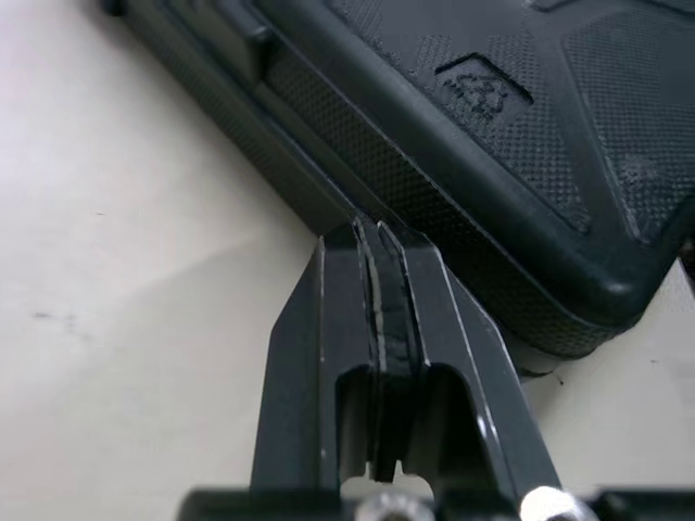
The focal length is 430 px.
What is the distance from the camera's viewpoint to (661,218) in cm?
8.7

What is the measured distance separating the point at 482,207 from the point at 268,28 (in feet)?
0.227

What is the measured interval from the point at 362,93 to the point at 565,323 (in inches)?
2.44

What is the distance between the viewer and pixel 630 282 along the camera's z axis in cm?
7.6

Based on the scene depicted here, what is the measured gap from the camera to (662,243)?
3.31 inches

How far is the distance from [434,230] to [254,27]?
6.7cm

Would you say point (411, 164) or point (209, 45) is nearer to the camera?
point (411, 164)

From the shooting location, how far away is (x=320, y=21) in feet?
0.317

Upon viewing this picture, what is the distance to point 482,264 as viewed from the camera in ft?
0.278

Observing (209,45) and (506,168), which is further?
(209,45)

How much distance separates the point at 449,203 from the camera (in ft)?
0.278

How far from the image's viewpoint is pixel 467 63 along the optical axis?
0.100 meters

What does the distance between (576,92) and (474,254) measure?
5.3cm

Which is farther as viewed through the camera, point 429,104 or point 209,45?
point 209,45

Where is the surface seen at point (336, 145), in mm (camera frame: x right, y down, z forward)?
(-3, -28, 105)

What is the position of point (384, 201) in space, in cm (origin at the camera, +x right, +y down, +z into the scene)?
(0.8, -1.4, 9.9)

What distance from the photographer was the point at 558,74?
106 mm

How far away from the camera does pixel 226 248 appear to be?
127 millimetres

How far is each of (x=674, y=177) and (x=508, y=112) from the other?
0.135 feet

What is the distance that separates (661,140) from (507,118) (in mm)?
43

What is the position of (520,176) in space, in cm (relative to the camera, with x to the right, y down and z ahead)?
(3.4, -1.6, 8.3)
